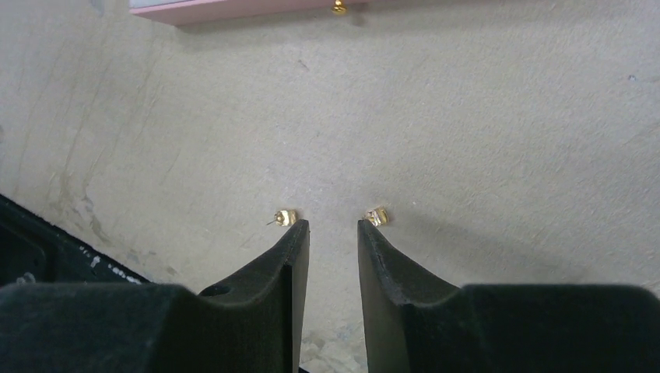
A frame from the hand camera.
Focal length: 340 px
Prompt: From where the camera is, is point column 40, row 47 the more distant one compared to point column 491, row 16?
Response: Yes

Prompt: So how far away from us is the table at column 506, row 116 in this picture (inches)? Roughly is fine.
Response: Roughly 6 inches.

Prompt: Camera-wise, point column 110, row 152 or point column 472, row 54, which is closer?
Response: Point column 472, row 54 is nearer.

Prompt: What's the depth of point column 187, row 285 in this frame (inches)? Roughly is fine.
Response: 10 inches, roughly.

